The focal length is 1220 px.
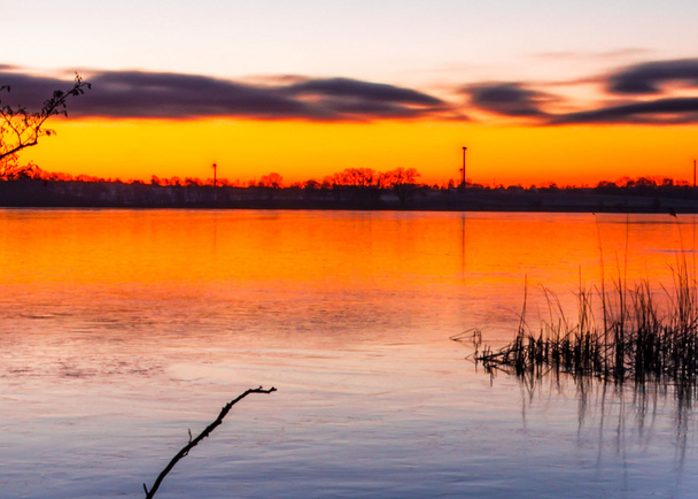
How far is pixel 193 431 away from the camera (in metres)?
14.1

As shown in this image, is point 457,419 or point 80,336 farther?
point 80,336

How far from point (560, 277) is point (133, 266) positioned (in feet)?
50.4

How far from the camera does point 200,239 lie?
7066 centimetres

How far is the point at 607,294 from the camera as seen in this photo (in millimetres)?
34274

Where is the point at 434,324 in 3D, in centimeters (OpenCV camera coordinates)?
(184, 165, 2644)

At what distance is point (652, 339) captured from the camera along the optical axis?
1916cm

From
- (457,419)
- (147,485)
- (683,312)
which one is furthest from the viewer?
(683,312)

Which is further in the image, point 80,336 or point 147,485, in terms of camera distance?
point 80,336

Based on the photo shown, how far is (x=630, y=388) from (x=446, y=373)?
2885mm

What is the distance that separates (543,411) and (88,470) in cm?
660

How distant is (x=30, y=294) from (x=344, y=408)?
1810 cm

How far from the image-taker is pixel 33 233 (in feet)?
244

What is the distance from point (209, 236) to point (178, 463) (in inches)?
2544

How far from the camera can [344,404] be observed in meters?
16.0

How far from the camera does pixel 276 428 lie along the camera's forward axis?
14.1 metres

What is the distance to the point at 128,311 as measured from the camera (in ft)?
92.2

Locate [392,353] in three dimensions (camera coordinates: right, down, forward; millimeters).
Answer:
(750, 1845, 21454)

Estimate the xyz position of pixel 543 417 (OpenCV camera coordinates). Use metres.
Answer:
(2.43, 2.12, 15.30)

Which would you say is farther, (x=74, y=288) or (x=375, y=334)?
(x=74, y=288)

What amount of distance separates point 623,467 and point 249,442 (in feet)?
13.1

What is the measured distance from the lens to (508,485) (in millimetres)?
11526

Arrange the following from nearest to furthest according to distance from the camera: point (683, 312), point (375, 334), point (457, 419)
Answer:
point (457, 419), point (683, 312), point (375, 334)
